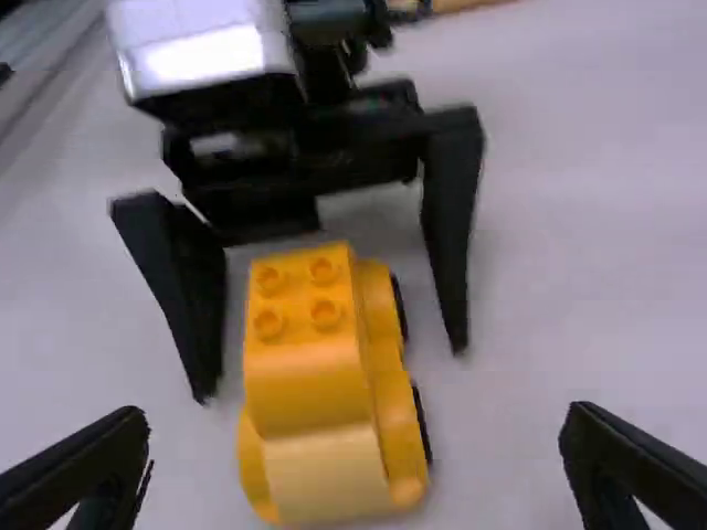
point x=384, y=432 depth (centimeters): 12.3
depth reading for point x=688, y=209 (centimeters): 19.9
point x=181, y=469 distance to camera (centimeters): 16.3
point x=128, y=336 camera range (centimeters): 21.3
